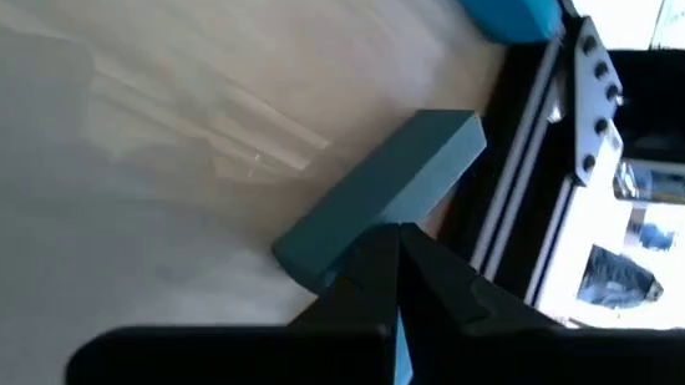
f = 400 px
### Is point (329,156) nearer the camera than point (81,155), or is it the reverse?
Point (81,155).

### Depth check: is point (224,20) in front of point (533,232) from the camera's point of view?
Yes.

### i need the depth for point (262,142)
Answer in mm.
112 mm.

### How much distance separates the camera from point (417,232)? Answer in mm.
100 mm.

